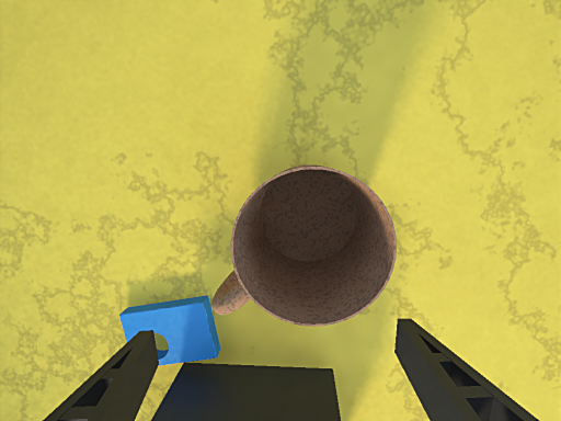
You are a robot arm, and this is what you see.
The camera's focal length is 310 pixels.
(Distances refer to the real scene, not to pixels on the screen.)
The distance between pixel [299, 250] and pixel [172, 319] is 10.8 cm.
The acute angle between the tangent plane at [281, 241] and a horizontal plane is 0°.
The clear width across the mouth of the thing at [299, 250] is 7.0 cm.
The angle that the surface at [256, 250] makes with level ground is 89°.
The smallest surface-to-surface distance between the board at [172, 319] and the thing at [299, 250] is 3.8 cm.
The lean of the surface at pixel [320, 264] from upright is 3°.
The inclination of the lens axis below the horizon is 80°.
